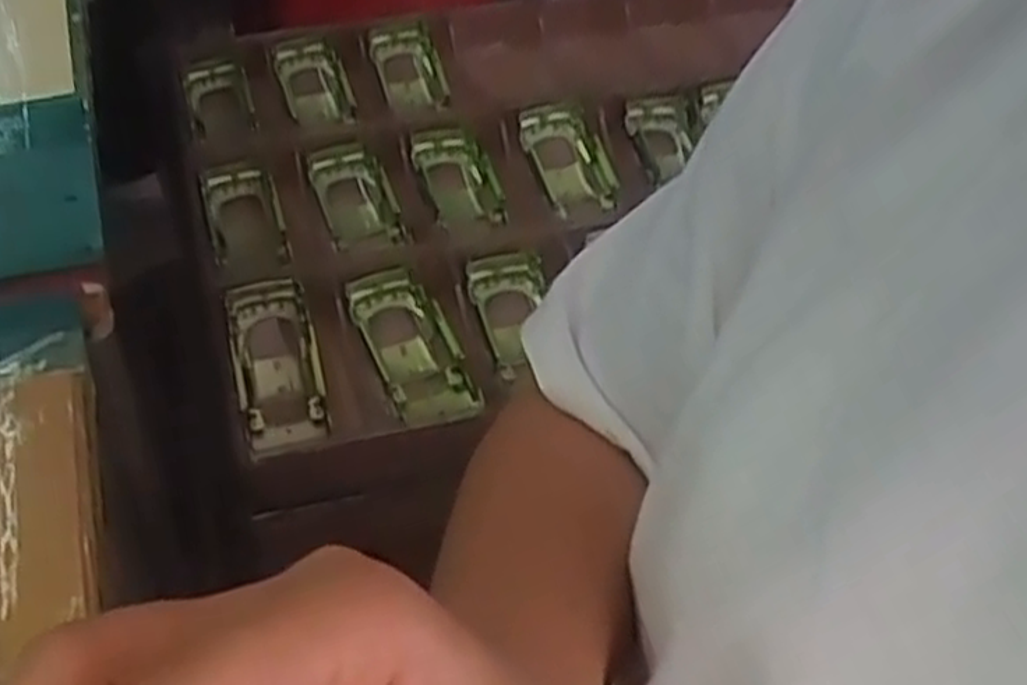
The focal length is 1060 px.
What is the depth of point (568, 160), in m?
0.798
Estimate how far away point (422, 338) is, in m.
0.673
